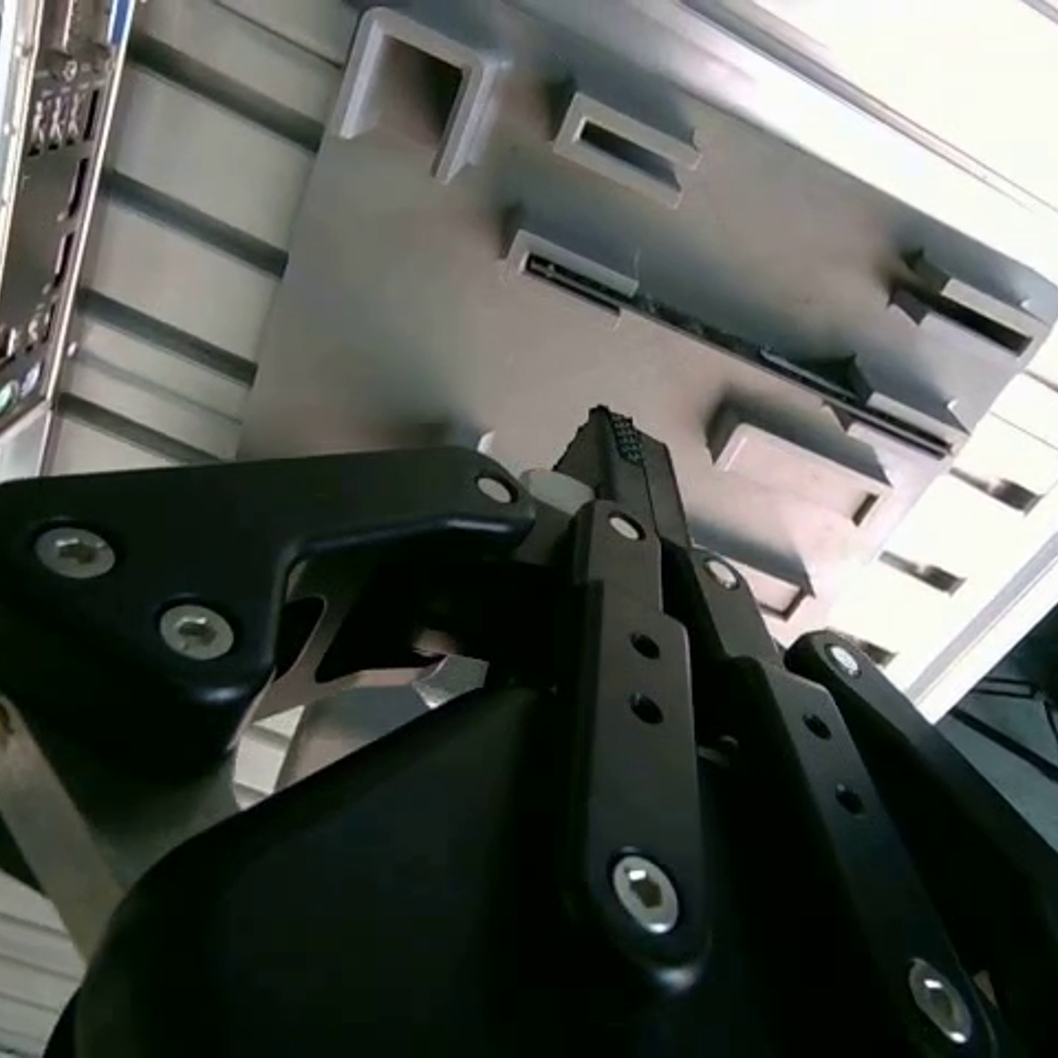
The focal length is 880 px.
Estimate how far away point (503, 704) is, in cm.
8.8
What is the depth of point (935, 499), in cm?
30.0
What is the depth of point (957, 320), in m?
0.24
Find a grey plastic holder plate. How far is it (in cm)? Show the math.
Pixel: (620, 247)
Endpoints: (302, 207), (968, 426)
Size in the image = sqrt((968 - 302)**2 + (426 - 207)**2) = 701 px
Actual size ~ 20.7 cm
Distance = focal length * actual size / size in the image = 880 * 20.7 / 701 = 26.0 cm
